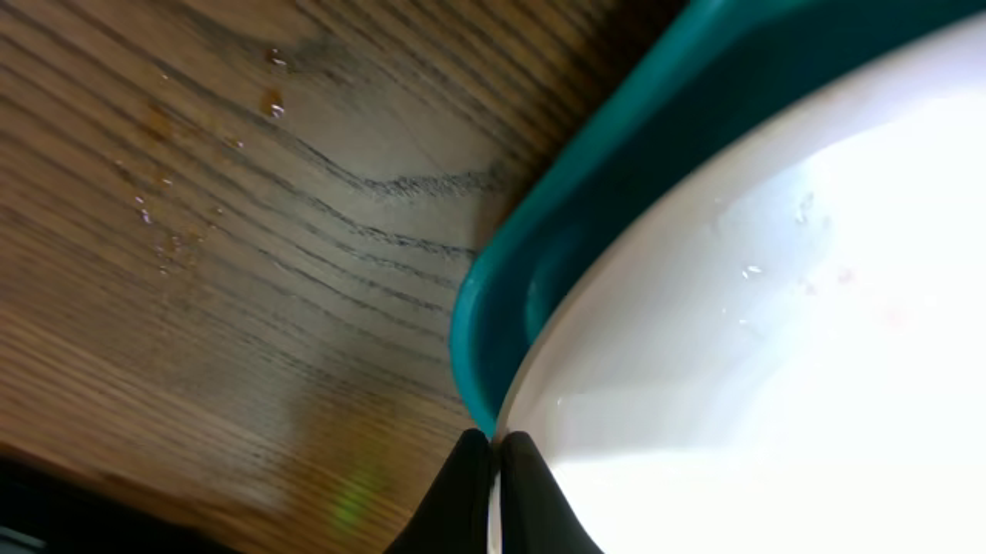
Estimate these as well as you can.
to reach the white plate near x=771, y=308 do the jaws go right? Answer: yep
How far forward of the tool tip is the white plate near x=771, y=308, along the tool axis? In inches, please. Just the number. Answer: 0.7
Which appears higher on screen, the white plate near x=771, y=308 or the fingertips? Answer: the white plate near x=771, y=308
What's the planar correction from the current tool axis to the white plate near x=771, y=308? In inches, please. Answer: 2.3 to the right / 0.9 up
